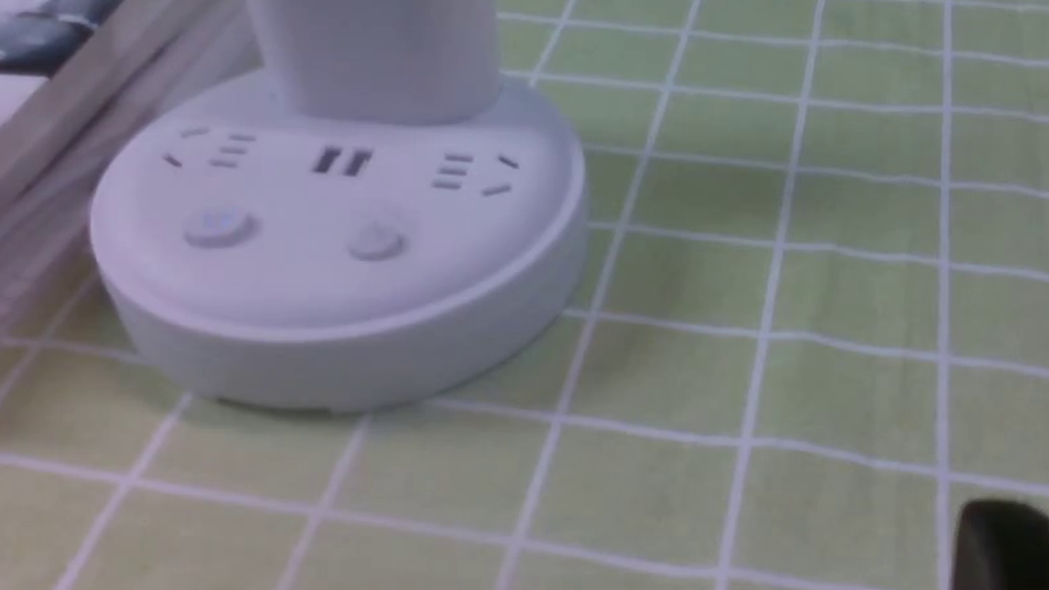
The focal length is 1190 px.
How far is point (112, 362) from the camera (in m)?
0.316
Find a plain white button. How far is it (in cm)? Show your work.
Pixel: (219, 226)
Edge pixels: (185, 226), (255, 226)
Span in pixels = 255 − 185 = 70 px
Physical span ≈ 1.8 cm
Depth = focal length × physical span / span in pixels = 1190 × 1.8 / 70 = 30.6 cm
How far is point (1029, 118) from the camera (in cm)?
40.2
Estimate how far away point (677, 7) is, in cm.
46.1
